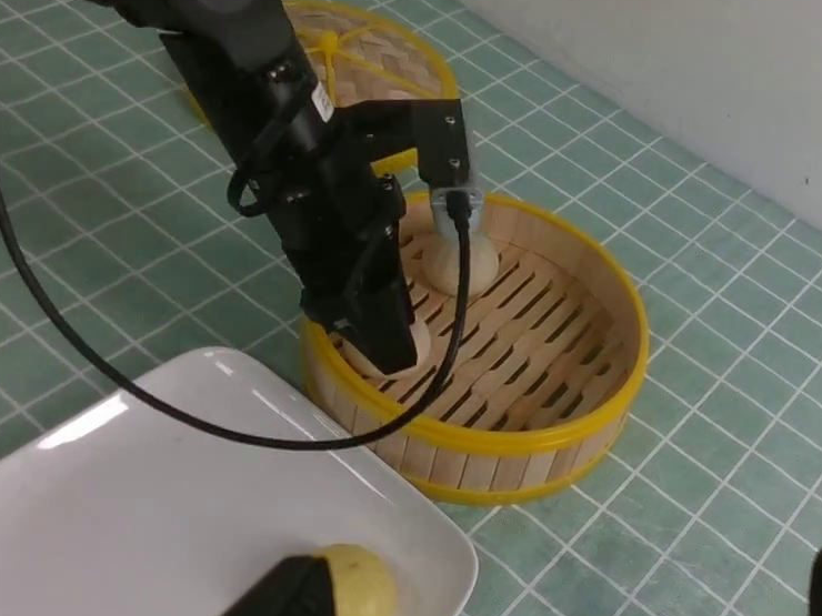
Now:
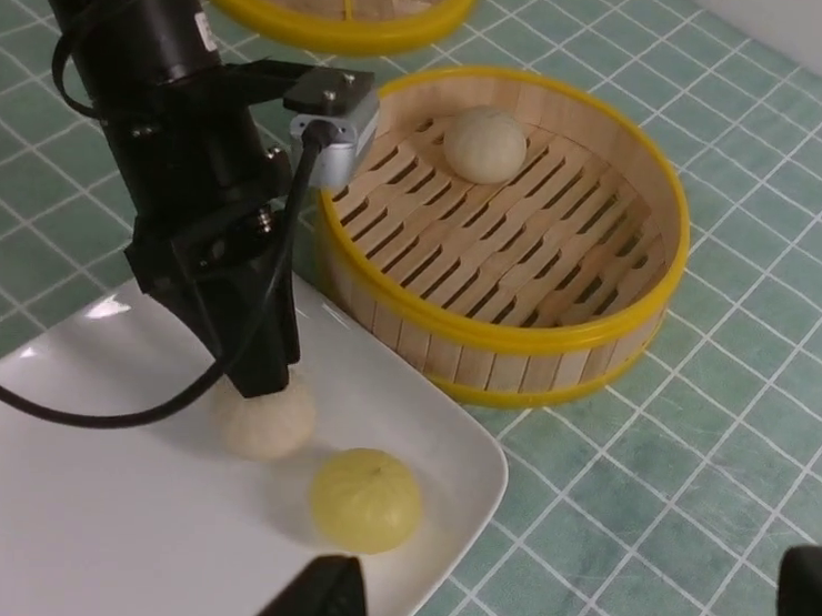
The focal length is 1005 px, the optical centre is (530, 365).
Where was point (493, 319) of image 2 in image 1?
[466, 422]
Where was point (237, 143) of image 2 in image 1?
moved
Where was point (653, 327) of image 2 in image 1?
[615, 430]
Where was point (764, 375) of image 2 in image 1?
[719, 476]
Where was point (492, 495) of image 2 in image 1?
[463, 588]
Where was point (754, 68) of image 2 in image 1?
[709, 190]
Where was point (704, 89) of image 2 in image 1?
[663, 209]
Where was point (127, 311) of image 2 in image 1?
[122, 413]
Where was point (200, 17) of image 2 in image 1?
moved
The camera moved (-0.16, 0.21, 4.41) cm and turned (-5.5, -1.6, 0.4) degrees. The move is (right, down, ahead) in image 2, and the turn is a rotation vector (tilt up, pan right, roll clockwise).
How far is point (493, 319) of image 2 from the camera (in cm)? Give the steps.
Match in image 1: (466, 422)
Lens distortion: small
With the camera's turn undone = (466, 422) rotated by (5.5, 1.6, -0.4) degrees = (494, 326)
Shift in y = 326 - 319 = 7 px, too small to triangulate
Depth ≈ 58.9 cm
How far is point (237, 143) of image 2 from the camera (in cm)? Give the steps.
Match in image 1: it moved, so can't triangulate
Depth ≈ 42.0 cm
